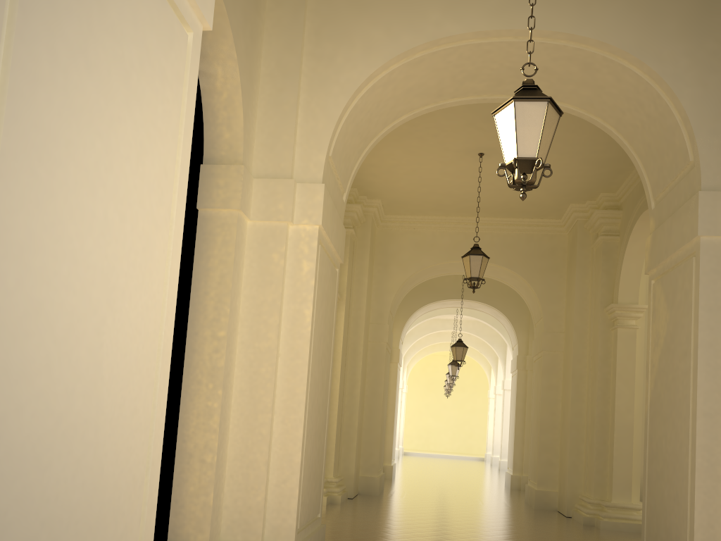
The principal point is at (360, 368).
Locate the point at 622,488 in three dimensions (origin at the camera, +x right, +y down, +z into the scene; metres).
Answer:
(4.94, 2.25, 11.61)

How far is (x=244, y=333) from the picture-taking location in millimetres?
6048

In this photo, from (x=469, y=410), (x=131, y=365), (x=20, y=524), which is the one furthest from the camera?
(x=469, y=410)

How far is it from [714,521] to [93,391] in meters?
5.35

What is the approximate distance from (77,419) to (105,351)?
0.97ft

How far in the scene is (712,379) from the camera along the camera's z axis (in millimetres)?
5579

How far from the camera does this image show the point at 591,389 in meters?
12.6

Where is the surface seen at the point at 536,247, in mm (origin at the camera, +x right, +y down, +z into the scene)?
(4104, -2822, 14348)

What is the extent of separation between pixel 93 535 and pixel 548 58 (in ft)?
21.1

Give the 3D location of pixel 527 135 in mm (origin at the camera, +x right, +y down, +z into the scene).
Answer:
(1160, -1618, 4278)

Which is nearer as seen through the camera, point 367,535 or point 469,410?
point 367,535

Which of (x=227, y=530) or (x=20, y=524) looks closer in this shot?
(x=20, y=524)

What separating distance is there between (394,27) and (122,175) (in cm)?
487

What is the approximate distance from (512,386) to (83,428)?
18330 mm

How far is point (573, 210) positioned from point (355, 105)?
8202 mm

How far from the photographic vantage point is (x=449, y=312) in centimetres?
2421

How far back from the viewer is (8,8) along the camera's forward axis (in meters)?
1.80

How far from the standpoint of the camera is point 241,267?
19.9 feet

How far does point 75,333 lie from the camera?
7.13 ft

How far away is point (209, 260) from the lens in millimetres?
5846

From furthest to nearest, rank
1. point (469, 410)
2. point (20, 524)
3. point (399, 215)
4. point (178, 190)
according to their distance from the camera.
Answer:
point (469, 410)
point (399, 215)
point (178, 190)
point (20, 524)

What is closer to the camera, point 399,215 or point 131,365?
point 131,365

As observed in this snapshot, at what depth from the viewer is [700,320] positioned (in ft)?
18.5
